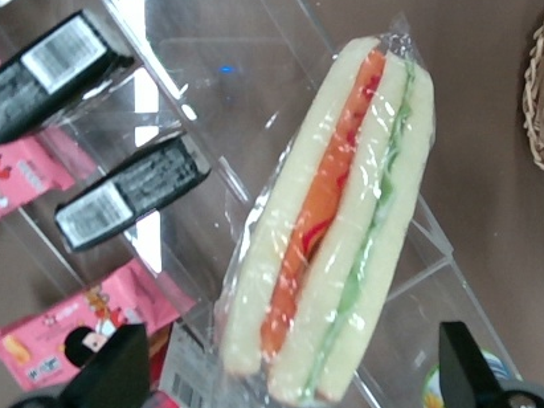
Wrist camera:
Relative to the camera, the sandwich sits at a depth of 18 centimetres.
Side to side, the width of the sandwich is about 5 centimetres.
